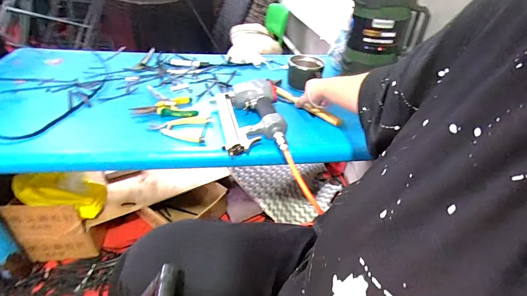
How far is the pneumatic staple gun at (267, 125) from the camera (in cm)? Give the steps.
Opposite edges: (235, 84), (246, 152)
True span ≈ 15.5 cm
Span in pixels = √((246 − 235)² + (152 − 84)²) = 69 px
Focal length ≈ 280 px
Distance from the camera = focal length × true span / span in pixels = 280 × 15.5 / 69 = 62.9 cm
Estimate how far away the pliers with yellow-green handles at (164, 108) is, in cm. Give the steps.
Opposite edges: (132, 111), (198, 111)
True span ≈ 15.8 cm
Span in pixels = 198 − 132 = 66 px
Distance from the camera = focal length × true span / span in pixels = 280 × 15.8 / 66 = 67.0 cm
